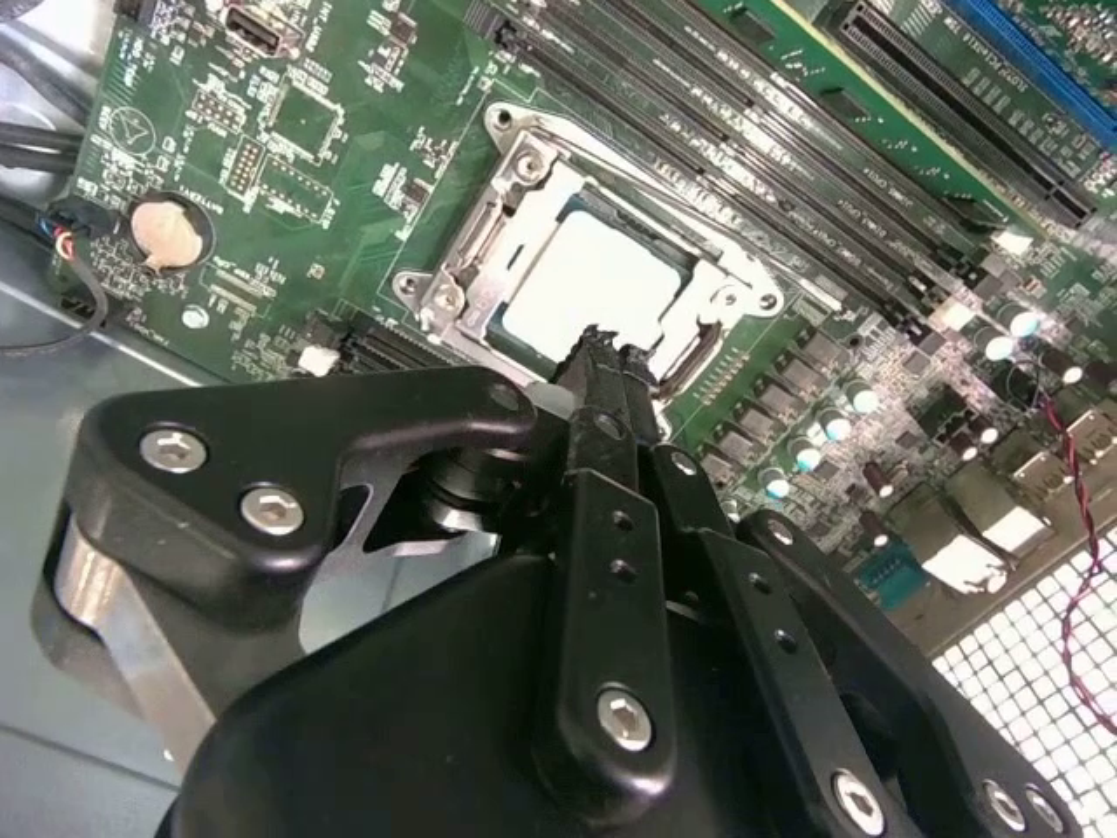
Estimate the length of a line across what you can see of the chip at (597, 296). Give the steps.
Actual size: about 4.3 cm
Edge pixels: (553, 360), (636, 241)
Size in the image = sqrt((636 - 553)^2 + (360 - 241)^2) = 145 px
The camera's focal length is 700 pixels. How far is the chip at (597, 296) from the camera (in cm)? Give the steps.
Depth = focal length * actual size / size in the image = 700 * 4.3 / 145 = 20.8 cm
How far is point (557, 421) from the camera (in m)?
0.12
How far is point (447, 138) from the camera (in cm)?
18.8
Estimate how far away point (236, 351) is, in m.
0.22
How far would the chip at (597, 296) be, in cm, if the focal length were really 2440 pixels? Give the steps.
Depth = focal length * actual size / size in the image = 2440 * 4.3 / 145 = 72.4 cm
